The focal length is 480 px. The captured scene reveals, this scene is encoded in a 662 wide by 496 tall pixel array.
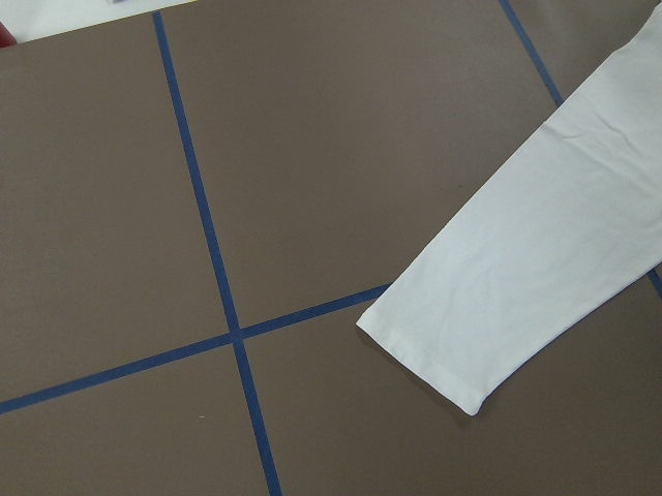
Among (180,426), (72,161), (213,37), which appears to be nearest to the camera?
(180,426)

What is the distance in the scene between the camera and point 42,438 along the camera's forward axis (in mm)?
416

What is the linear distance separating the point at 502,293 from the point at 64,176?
0.455m

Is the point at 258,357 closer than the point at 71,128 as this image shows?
Yes

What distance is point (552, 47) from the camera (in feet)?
1.813

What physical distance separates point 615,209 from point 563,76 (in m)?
0.164

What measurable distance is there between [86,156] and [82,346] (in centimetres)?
19.9

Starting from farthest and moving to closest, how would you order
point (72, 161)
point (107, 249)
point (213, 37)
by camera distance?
point (213, 37), point (72, 161), point (107, 249)

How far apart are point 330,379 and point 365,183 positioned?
0.199 meters

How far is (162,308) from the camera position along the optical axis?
17.84 inches

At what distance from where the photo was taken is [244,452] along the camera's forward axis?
0.414 m

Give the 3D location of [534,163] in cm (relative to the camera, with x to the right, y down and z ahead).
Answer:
(21.2, -9.1, 50.4)

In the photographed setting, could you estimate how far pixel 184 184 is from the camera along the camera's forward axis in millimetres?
494

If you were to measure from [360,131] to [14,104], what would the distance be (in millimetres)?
378

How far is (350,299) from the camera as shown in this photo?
45.8cm

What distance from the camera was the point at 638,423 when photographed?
0.422m

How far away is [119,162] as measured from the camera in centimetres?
50.1

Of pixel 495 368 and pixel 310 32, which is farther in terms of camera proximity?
pixel 310 32

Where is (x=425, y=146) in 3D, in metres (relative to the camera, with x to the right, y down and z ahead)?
(0.100, -0.111, 0.510)

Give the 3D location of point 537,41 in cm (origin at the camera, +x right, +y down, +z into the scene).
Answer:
(23.8, -24.2, 55.5)

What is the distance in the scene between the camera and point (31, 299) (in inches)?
17.91

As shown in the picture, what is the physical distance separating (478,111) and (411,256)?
186 millimetres

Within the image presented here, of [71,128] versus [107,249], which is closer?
[107,249]
